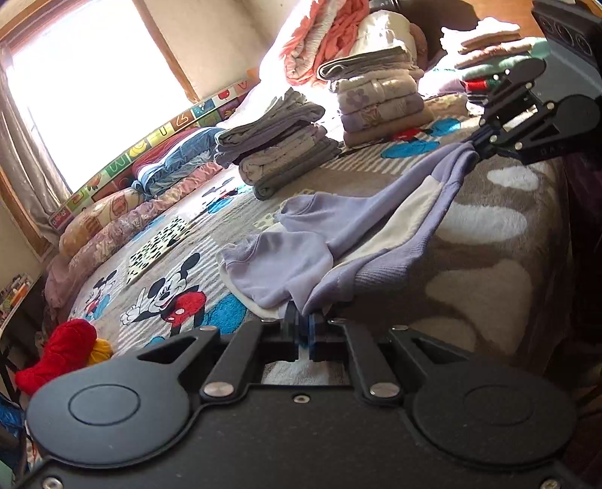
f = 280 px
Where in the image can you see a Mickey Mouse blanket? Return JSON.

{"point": [166, 297]}

